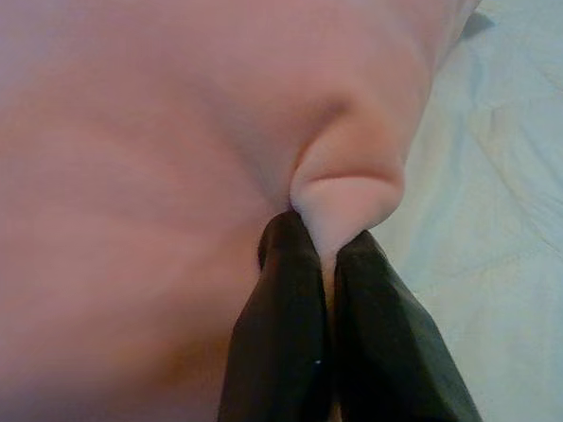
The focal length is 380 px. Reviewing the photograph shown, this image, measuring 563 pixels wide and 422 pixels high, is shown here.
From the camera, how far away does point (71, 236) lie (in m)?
0.087

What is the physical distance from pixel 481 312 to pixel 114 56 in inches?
7.48

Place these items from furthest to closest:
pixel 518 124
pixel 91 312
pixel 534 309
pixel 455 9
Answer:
pixel 518 124 > pixel 534 309 > pixel 455 9 > pixel 91 312

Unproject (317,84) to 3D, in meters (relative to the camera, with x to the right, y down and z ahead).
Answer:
(0.009, -0.030, 0.091)

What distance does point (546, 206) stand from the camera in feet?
0.720

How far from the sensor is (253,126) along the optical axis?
0.093 metres

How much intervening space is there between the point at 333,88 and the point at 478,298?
0.151 meters

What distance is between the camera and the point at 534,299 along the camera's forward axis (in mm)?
193

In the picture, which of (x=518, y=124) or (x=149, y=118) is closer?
(x=149, y=118)

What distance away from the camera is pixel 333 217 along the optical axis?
3.18 inches

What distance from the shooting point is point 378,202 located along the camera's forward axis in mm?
87

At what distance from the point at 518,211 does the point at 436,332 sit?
0.619 ft

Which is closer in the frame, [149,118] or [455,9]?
[149,118]

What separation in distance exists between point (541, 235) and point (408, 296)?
0.188 meters

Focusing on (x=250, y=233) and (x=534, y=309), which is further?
(x=534, y=309)

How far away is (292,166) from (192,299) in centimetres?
3.9

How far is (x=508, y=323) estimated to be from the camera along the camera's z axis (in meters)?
0.187

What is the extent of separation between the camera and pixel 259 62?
9.1 cm

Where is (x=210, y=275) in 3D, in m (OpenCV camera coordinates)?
(-0.017, 0.015, 0.092)

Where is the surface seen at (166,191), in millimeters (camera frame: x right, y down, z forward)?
(-28, -5, 94)

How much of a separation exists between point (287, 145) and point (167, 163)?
1.15 inches

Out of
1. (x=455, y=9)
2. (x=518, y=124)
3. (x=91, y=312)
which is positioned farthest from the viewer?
(x=518, y=124)

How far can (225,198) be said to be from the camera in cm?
9.7
